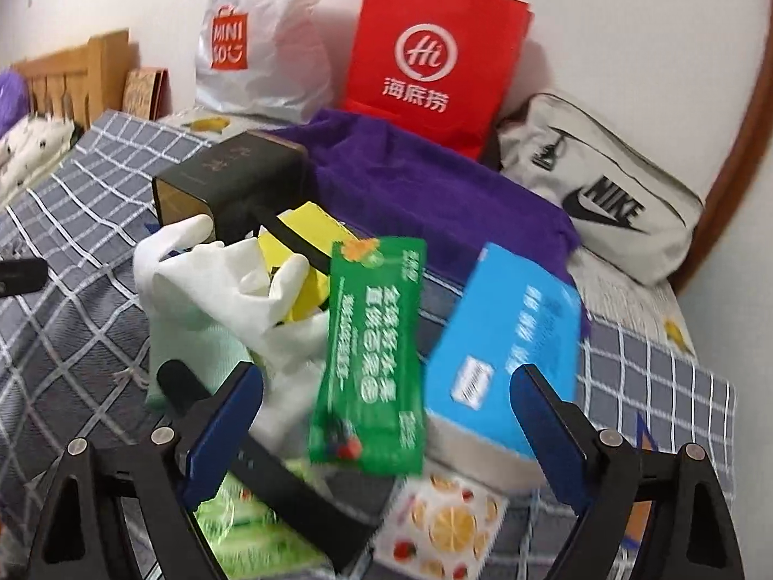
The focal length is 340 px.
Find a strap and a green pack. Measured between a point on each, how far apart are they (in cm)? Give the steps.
Strap: pixel (292, 482), depth: about 11.8 cm
Green pack: pixel (372, 357), depth: about 15.7 cm
Difference across the image: about 5.8 cm
Depth difference = 15.7 - 11.8 = 3.9 cm
Straight-line distance = sqrt(difference across the image^2 + depth difference^2) = sqrt(5.8^2 + 3.9^2) = 7.0 cm
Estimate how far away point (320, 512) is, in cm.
11.2
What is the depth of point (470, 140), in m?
0.440
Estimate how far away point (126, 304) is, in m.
0.188
